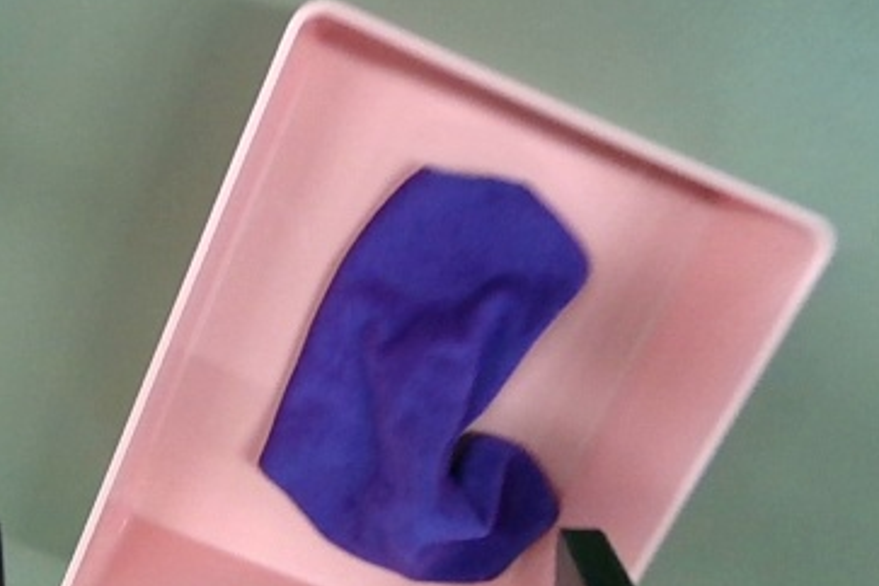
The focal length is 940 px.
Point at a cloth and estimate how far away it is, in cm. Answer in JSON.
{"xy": [461, 269], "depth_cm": 49.0}
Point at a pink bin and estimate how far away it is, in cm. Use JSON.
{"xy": [204, 584], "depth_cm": 50.9}
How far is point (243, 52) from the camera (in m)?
0.47
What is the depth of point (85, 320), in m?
0.51
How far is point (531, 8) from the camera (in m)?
0.46
